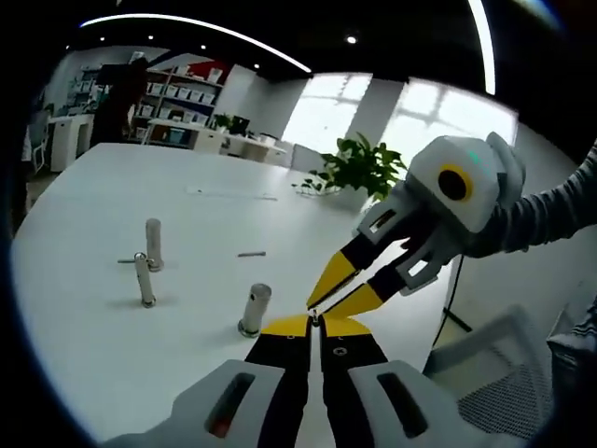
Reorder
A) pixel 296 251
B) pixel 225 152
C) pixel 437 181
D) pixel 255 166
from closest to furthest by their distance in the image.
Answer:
pixel 437 181 < pixel 296 251 < pixel 255 166 < pixel 225 152

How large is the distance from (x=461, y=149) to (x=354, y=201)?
827 millimetres

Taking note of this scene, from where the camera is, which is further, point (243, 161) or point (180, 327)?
point (243, 161)

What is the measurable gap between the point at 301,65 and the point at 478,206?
15.152ft

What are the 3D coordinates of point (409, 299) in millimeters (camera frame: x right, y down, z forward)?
(216, 155, 377)

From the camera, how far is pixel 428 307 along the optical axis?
370 millimetres

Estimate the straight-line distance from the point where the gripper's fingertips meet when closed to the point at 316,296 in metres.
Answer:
0.029

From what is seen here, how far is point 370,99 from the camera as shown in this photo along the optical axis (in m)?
2.563

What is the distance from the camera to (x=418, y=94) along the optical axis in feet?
6.894

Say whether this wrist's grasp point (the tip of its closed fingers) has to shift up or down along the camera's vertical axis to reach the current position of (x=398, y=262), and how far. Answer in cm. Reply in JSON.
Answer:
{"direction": "up", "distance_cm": 3.3}

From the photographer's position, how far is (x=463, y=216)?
106 mm

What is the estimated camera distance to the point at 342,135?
120.72 inches

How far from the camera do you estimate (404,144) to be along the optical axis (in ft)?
7.684

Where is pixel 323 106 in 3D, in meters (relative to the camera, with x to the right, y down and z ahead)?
(0.250, -2.406, 3.379)

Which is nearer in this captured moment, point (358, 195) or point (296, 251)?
point (296, 251)

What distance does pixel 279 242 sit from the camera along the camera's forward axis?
0.392 m

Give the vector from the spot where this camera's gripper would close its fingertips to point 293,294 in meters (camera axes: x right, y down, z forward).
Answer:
(-0.028, 0.036, 0.157)

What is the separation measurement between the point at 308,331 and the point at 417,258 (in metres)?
0.099

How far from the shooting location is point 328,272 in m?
0.145

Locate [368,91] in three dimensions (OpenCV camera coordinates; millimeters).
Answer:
(956, -2239, 2576)

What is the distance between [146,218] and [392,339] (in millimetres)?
456

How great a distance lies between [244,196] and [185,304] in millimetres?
415

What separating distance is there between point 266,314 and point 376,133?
294.0 cm

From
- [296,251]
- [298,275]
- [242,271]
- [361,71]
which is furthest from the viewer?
[361,71]

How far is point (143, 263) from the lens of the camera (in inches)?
5.07

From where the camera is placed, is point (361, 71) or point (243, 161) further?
point (361, 71)

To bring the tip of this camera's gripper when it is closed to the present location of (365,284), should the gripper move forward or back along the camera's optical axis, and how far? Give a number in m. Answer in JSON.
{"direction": "forward", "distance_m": 0.018}
